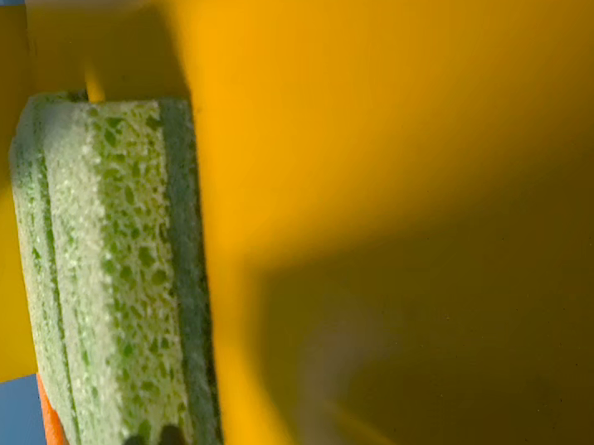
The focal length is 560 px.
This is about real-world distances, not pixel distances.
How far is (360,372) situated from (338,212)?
2.0 cm

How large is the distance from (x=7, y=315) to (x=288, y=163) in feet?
0.88

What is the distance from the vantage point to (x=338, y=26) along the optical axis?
66mm

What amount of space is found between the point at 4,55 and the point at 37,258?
0.14 m

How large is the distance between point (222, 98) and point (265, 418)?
0.05 m

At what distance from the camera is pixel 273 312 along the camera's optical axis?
97mm

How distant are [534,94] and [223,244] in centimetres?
6.8

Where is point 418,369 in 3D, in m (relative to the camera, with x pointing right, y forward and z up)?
(0.012, 0.071, -0.015)

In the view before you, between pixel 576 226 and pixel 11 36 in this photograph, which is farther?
pixel 11 36

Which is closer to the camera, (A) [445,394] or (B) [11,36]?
(A) [445,394]

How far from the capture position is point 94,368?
0.13 m

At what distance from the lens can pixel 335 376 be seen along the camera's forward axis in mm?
85

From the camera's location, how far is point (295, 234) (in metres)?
0.09

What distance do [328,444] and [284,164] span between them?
39 millimetres

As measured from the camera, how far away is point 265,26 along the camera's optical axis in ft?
0.26

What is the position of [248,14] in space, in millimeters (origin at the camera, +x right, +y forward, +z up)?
(-7, 82, 29)

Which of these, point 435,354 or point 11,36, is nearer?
point 435,354

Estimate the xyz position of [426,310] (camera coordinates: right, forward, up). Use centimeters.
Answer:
(1.3, 6.8, -0.8)

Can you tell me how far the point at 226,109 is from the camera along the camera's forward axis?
0.10 m

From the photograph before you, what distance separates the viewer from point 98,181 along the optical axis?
103 mm

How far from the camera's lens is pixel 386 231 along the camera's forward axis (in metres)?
0.07
